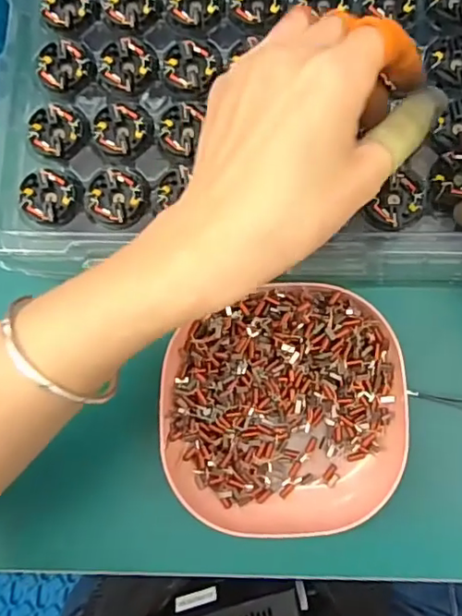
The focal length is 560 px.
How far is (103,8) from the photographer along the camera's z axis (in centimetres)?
34.2

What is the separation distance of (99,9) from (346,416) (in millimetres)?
282

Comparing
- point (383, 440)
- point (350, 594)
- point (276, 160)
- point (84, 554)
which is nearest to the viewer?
point (276, 160)

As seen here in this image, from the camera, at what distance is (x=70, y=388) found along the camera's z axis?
237 millimetres

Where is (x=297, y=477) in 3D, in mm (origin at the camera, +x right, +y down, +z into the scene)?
(40, 97, 321)

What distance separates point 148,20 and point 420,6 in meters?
0.161

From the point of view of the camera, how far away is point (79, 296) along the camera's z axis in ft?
0.800

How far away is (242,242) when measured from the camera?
0.683ft

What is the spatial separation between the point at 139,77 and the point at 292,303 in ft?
0.522

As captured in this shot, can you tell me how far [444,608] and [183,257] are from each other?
36.1 centimetres

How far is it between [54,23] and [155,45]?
0.206 feet

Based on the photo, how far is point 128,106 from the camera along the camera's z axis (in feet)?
1.082

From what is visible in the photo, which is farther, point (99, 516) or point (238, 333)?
point (99, 516)

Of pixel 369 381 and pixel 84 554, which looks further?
pixel 84 554

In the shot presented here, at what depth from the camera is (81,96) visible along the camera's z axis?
33.6 cm

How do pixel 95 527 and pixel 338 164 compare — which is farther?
pixel 95 527

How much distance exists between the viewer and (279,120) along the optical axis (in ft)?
0.657

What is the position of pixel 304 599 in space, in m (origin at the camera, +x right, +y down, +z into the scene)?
(0.051, 0.194, 0.376)

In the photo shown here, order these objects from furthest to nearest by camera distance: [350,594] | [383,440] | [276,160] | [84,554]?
1. [84,554]
2. [350,594]
3. [383,440]
4. [276,160]

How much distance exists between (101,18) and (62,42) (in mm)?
27

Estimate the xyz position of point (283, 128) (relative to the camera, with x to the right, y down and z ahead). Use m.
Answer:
(0.020, -0.065, 0.199)

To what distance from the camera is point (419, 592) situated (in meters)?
0.420

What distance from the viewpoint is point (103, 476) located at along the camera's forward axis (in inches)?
17.21
